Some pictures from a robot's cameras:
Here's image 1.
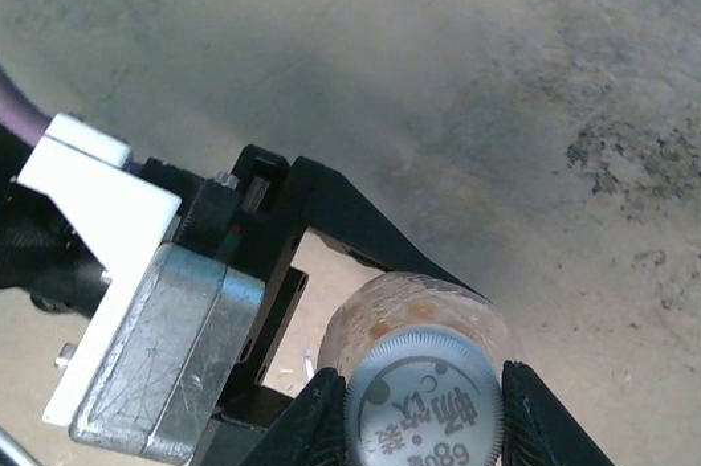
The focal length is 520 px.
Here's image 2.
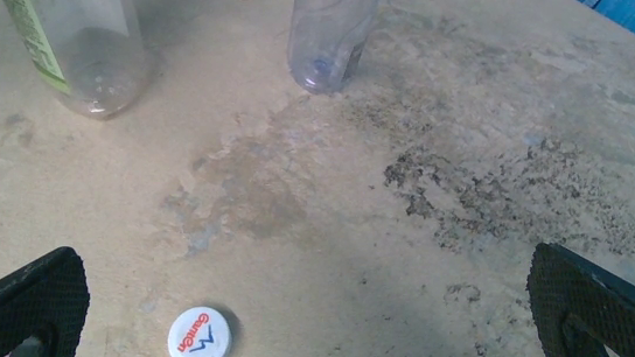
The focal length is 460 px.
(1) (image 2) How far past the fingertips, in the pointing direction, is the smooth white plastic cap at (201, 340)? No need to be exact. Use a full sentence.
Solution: Counting only the direction the gripper points, the smooth white plastic cap at (201, 340) is ahead of the jaw tips by 0.08 m.
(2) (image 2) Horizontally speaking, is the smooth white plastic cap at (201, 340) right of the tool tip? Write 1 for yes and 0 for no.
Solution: 0
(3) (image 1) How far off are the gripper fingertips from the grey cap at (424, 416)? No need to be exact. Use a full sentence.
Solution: The straight-line distance between the gripper tips and the grey cap at (424, 416) is 0.01 m.
